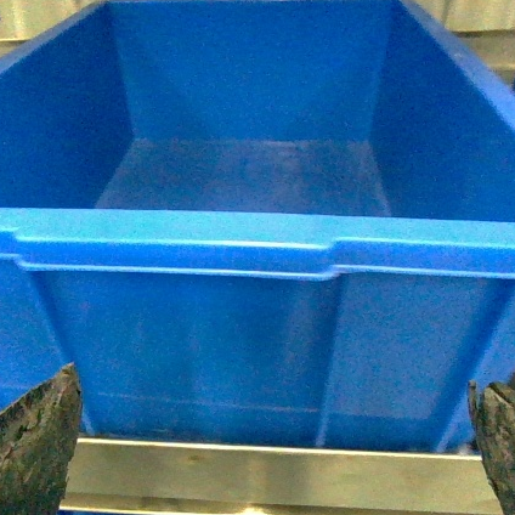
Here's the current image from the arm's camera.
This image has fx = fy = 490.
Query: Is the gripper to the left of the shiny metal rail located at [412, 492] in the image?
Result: yes
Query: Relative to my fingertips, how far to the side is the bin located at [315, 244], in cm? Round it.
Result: right by 2 cm
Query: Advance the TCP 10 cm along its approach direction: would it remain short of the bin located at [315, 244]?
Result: no
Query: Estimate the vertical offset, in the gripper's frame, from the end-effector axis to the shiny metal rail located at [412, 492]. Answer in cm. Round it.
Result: down by 17 cm
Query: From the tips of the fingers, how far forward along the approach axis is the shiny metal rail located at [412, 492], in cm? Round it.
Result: about 10 cm
